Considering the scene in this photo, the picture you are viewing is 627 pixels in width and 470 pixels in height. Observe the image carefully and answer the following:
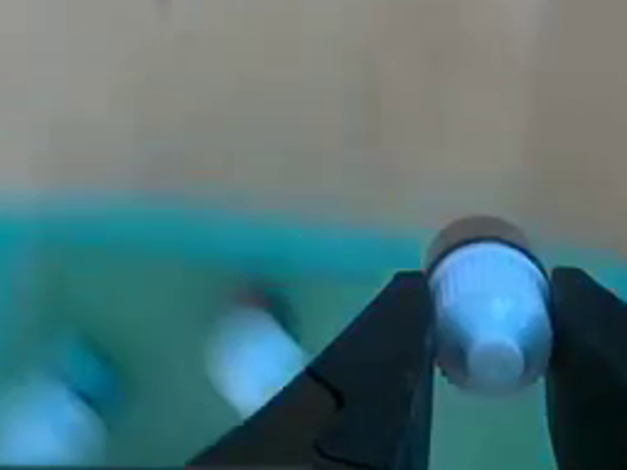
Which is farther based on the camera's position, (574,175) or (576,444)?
(574,175)

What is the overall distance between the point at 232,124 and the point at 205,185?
0.053 ft

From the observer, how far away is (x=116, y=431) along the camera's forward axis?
0.205 meters

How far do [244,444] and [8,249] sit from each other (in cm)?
14.6

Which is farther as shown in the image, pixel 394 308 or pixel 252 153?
pixel 252 153

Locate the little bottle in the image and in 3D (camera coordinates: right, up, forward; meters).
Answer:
(485, 308), at (0.019, -0.008, 0.089)

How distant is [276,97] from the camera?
193 millimetres

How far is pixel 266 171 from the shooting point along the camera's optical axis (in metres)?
0.196

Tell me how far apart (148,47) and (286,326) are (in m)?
0.075

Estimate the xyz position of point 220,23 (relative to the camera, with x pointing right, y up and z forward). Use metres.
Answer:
(-0.022, 0.050, 0.189)

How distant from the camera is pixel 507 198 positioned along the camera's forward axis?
0.667ft

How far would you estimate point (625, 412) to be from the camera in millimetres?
68

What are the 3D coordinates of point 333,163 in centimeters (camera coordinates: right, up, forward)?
(0.5, 1.8, 19.7)

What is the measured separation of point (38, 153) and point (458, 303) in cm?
13.1

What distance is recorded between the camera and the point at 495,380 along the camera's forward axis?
0.284 feet

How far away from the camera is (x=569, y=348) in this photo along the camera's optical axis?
83mm

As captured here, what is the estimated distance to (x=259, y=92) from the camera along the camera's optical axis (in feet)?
0.632
